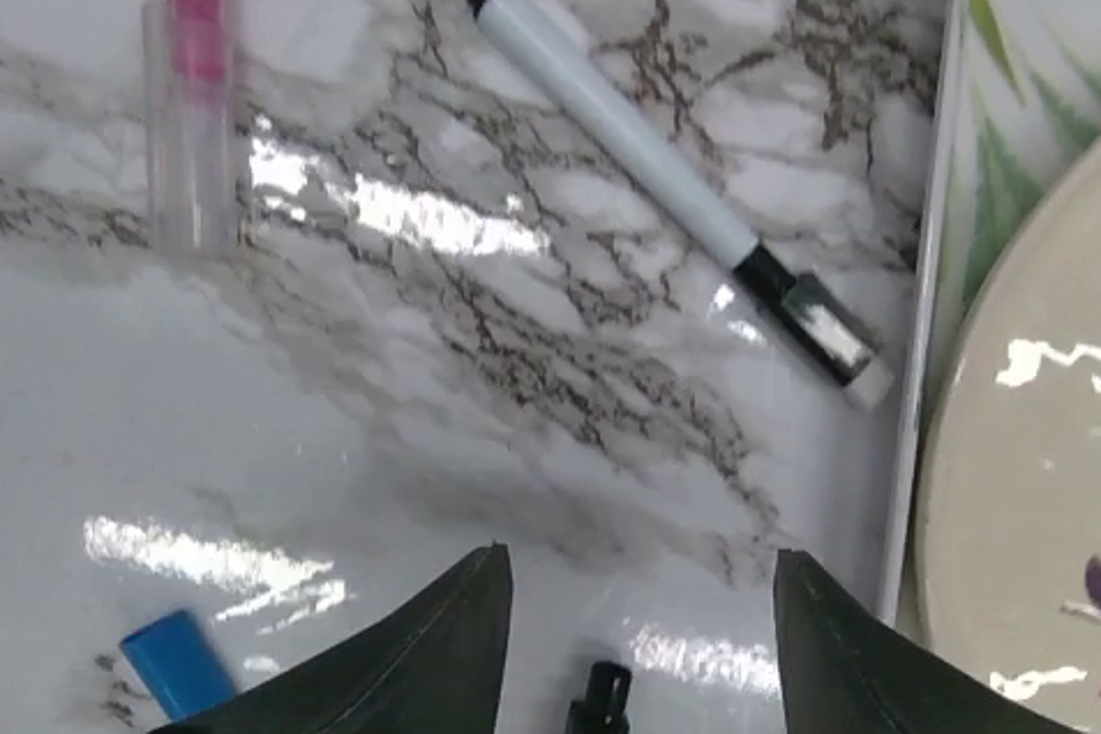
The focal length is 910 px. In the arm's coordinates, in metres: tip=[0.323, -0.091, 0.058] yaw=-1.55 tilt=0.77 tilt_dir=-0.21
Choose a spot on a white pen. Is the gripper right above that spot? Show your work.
White pen: pixel (515, 24)
Going straight down, the gripper lands at: (608, 525)
Error right in the image ≈ -0.017 m
Error up in the image ≈ 0.098 m
Image right, in the arm's axes = (cos(yaw), sin(yaw)) = (cos(-1.55), sin(-1.55)) = (0.021, -1.000)
Image up, in the arm's axes = (-sin(yaw), cos(yaw)) = (1.000, 0.021)
Move = error right × image right + error up × image up = -0.017 × (0.021, -1.000) + 0.098 × (1.000, 0.021) = (0.098, 0.019) m
Goal = tip + move = (0.323, -0.091) + (0.098, 0.019) = (0.421, -0.072) m
Length of the move = √(0.098² + 0.019²) = 0.100 m
Lined up (within 0.02 m)? 0.100 ≥ 0.02, so no
